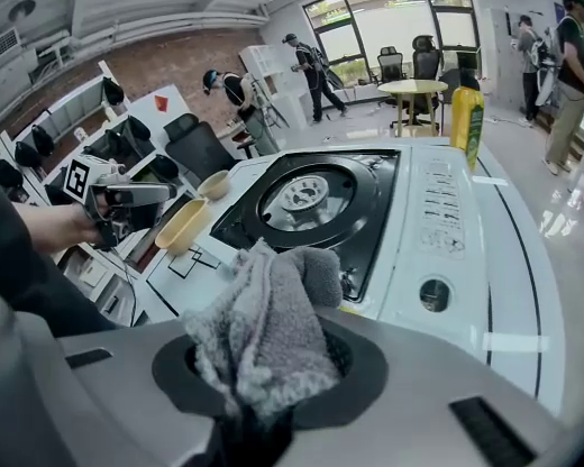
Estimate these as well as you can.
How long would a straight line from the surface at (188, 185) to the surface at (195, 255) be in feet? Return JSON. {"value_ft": 5}
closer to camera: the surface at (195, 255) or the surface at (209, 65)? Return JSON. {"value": "surface at (195, 255)"}
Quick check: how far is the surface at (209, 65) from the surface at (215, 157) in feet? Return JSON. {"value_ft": 7}
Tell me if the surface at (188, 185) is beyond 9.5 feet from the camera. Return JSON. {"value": false}
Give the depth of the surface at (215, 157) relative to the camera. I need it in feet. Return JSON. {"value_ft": 5}
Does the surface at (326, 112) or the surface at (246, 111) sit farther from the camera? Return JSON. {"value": "surface at (326, 112)"}
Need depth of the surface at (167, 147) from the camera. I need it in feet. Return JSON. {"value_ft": 4}
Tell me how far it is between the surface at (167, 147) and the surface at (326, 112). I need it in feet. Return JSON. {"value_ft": 12}
